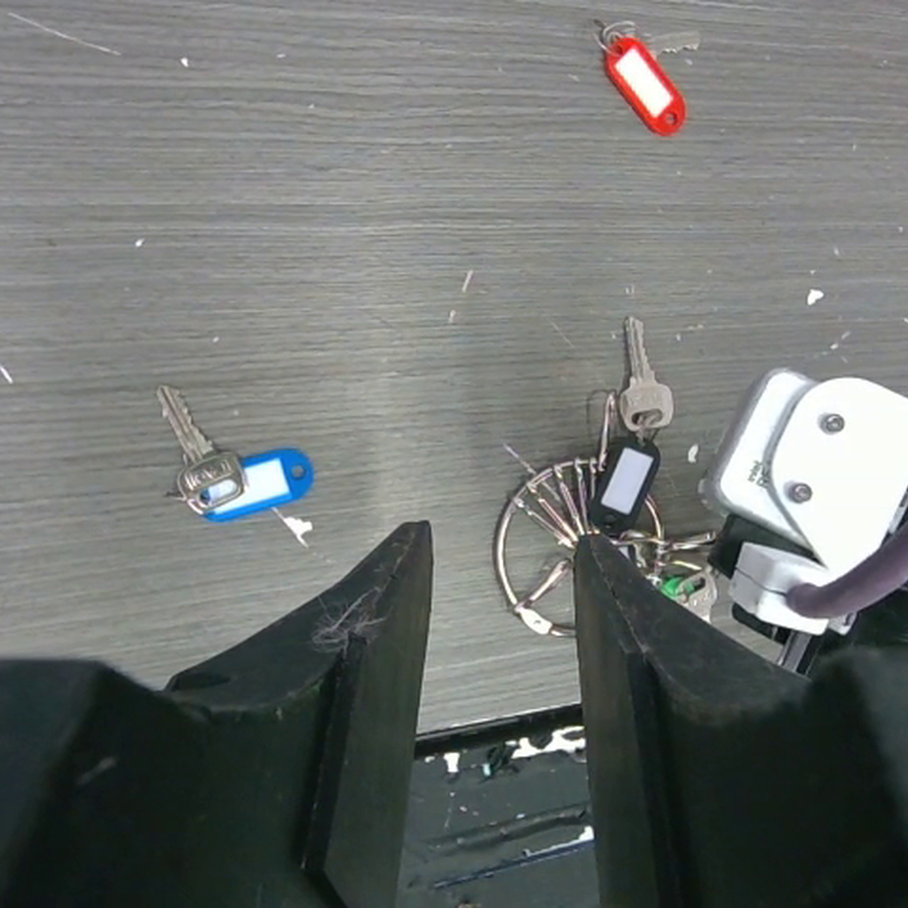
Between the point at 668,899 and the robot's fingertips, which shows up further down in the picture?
the point at 668,899
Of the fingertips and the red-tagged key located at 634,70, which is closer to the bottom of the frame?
the fingertips
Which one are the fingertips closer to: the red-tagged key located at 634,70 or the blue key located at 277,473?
blue key
